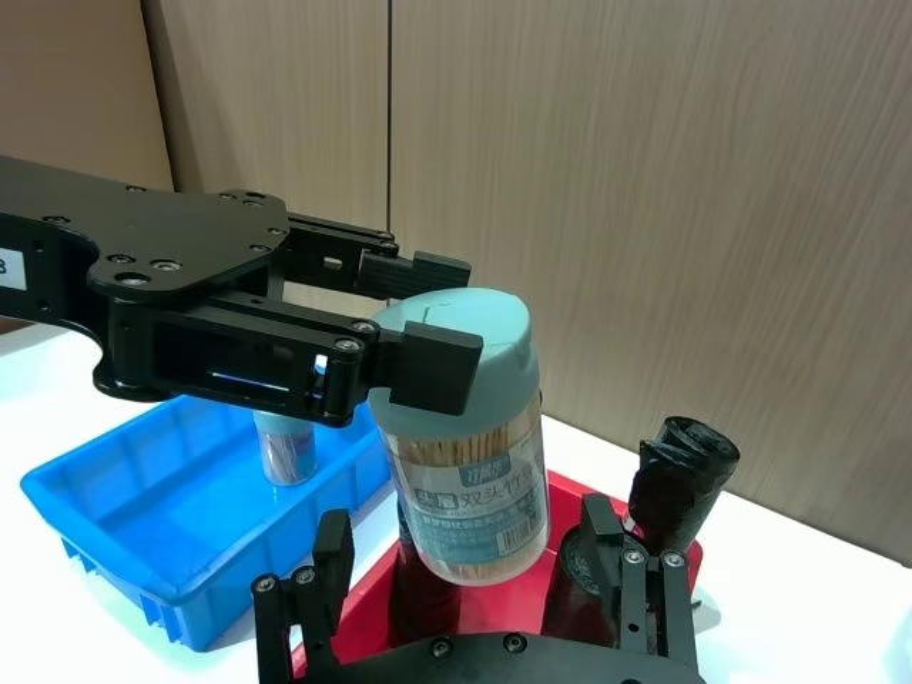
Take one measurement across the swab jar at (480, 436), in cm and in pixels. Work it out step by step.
True span ≈ 4.4 cm
Edges: (388, 444), (542, 432)
Span in the image = √((542 − 388)² + (444 − 432)²) = 154 px
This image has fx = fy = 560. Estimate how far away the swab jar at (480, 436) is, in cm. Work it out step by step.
Depth = focal length × true span / span in the image = 560 × 4.4 / 154 = 16.0 cm
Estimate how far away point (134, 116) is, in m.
0.76
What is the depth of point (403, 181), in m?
0.61
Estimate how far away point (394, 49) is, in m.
0.56
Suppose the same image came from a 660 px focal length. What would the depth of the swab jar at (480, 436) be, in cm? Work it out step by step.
Depth = focal length × true span / span in the image = 660 × 4.4 / 154 = 18.9 cm
